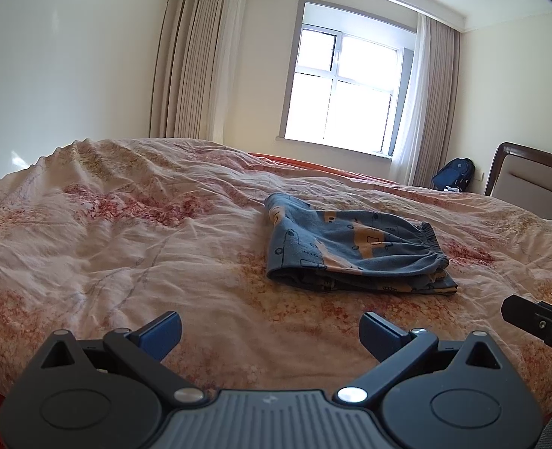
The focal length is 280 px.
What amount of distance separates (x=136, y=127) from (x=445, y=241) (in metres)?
2.583

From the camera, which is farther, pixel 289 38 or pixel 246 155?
pixel 289 38

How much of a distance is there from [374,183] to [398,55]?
131.20 inches

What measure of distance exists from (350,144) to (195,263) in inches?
137.07

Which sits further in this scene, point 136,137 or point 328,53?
point 328,53

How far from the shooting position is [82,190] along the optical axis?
0.361 meters

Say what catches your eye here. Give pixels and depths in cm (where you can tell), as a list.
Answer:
- pants [350,246]: 31.6 cm
- blue backpack [453,174]: 220.9 cm
- floral quilt [124,249]: 27.0 cm
- headboard [526,182]

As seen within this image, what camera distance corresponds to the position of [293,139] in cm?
272.5

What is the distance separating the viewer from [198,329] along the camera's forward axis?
181 mm

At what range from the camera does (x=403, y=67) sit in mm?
2864

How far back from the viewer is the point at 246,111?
8.611 ft

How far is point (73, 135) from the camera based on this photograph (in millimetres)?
1370

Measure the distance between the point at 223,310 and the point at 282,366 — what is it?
0.063 m

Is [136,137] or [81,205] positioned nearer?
[81,205]

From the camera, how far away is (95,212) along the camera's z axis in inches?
12.77

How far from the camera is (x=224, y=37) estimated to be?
2.230 m

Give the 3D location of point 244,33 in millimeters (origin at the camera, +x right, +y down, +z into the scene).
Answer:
(-308, -1951, 2343)

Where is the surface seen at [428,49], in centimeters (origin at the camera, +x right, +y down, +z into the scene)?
(161.9, -191.4, 222.5)
